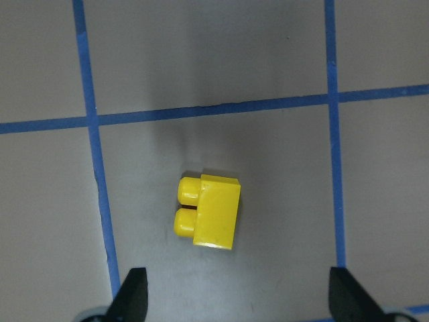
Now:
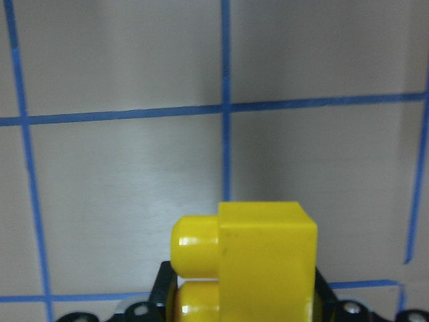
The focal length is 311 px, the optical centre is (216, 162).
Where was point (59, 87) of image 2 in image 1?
[136, 78]
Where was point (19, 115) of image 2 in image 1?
[85, 113]
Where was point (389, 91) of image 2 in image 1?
out of view
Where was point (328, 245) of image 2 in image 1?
out of view
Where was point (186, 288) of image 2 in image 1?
moved
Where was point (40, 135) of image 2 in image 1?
[111, 138]
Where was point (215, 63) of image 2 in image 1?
[325, 43]
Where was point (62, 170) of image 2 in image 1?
[136, 180]
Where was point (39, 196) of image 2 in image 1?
[107, 213]
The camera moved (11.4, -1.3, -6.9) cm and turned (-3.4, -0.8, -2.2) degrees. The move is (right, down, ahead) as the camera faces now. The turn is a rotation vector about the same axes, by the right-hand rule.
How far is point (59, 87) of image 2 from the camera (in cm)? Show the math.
Same point in image 1: (136, 78)
Lens distortion: small
With the camera's turn undone = (136, 78) rotated by (3.4, 0.8, 2.2) degrees = (143, 55)
Disparity in x = 143 - 59 = 84 px
Pixels from centre = 143 - 216 = -73 px
Depth = (focal length × move right - pixels from centre × move ahead) / disparity = (311 × 11.4 - (-73) × (-6.9)) / 84 = (3545.4 - 503.7) / 84 = 3041.7 / 84 = 36.2 cm
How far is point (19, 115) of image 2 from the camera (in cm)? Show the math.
Same point in image 1: (85, 113)
Lens distortion: small
With the camera's turn undone = (85, 113) rotated by (3.4, 0.8, 2.2) degrees = (91, 89)
Disparity in x = 91 - 19 = 72 px
Pixels from centre = 91 - 216 = -125 px
Depth = (focal length × move right - pixels from centre × move ahead) / disparity = (311 × 11.4 - (-125) × (-6.9)) / 72 = (3545.4 - 862.5) / 72 = 2682.9 / 72 = 37.3 cm
